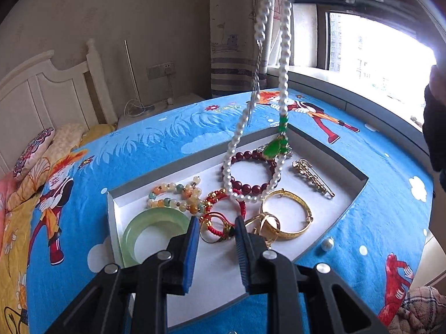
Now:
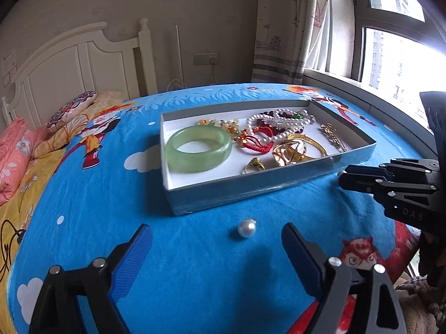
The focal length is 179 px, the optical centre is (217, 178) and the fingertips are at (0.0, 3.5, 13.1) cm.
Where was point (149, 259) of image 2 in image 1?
out of view
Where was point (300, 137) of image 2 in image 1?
[278, 194]
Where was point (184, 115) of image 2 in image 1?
[134, 186]
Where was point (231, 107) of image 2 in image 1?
[188, 161]
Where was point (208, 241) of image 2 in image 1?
out of view
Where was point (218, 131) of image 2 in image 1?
[176, 215]
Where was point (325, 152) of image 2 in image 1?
[309, 210]
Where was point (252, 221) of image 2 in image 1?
out of view
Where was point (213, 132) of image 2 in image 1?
[170, 216]
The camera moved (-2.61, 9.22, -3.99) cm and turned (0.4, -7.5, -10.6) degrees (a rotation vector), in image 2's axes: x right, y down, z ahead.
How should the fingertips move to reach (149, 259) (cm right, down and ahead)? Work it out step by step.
Match in image 1: out of view, so can't triangulate
Estimated depth ≈ 11.9 cm
Right of the camera ≈ -5.2 cm
Down from the camera ≈ 6.2 cm
Offset = (right, down, depth) − fingertips = (-5.2, 6.2, 11.9) − (0.0, 3.5, 13.1) = (-5.2, 2.7, -1.2) cm
Would the fingertips close on that exact spot? no
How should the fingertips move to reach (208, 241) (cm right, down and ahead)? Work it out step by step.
Match in image 1: out of view, so can't triangulate
Estimated depth ≈ 13.0 cm
Right of the camera ≈ -0.7 cm
Down from the camera ≈ 4.8 cm
Offset = (right, down, depth) − fingertips = (-0.7, 4.8, 13.0) − (0.0, 3.5, 13.1) = (-0.7, 1.3, -0.1) cm
Would the fingertips close on that exact spot? maybe
